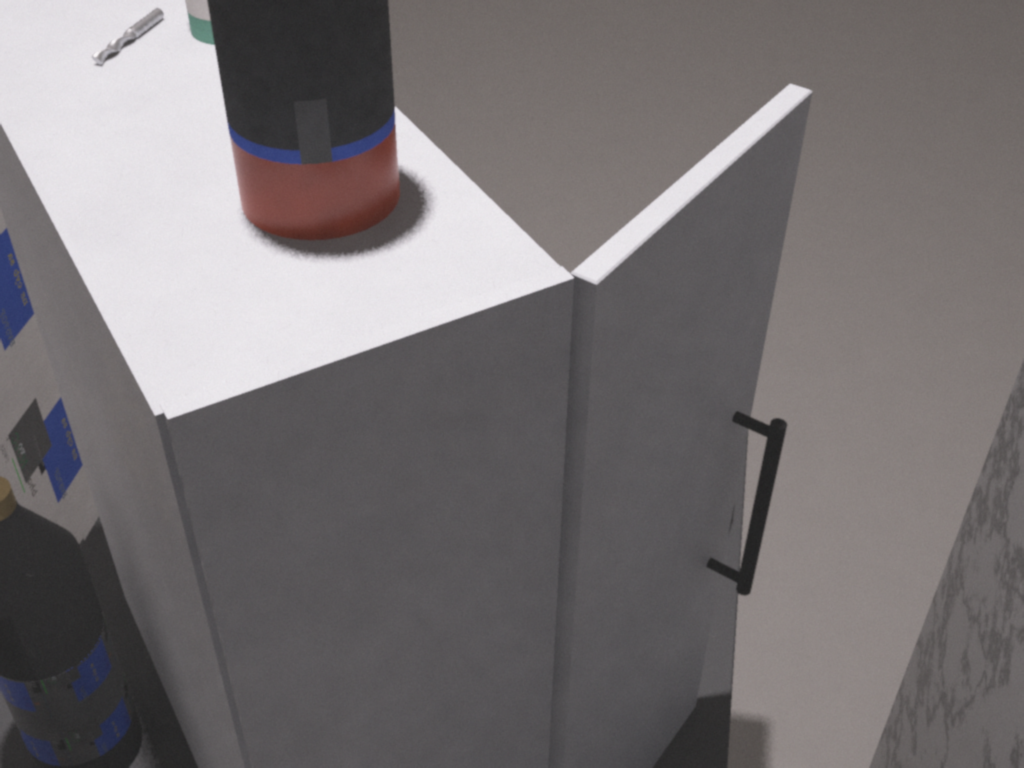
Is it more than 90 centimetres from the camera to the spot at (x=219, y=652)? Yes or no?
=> No.
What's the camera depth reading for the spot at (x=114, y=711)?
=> About 96.4 centimetres.
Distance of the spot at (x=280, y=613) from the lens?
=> Its depth is about 56.5 centimetres.
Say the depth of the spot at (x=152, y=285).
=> Its depth is about 52.7 centimetres.
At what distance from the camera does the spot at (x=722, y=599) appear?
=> The spot at (x=722, y=599) sits about 114.8 centimetres away.
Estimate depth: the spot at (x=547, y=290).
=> About 52.9 centimetres.
